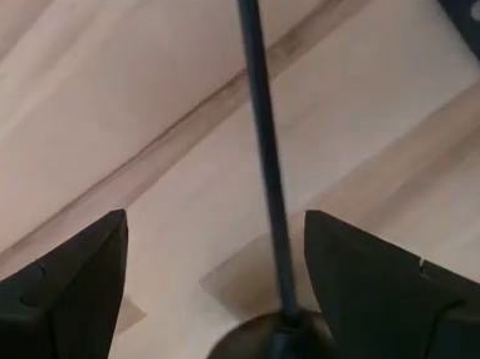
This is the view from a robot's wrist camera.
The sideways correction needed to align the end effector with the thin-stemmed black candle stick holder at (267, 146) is 1.9 cm right.
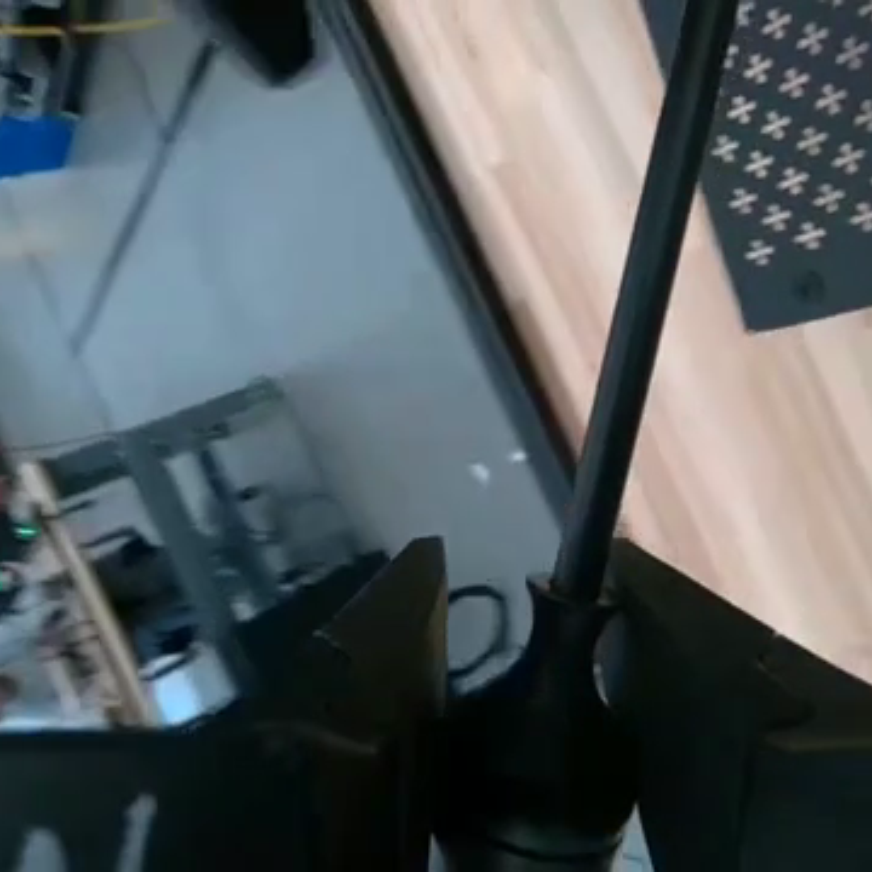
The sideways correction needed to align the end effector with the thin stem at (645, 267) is 1.1 cm right.
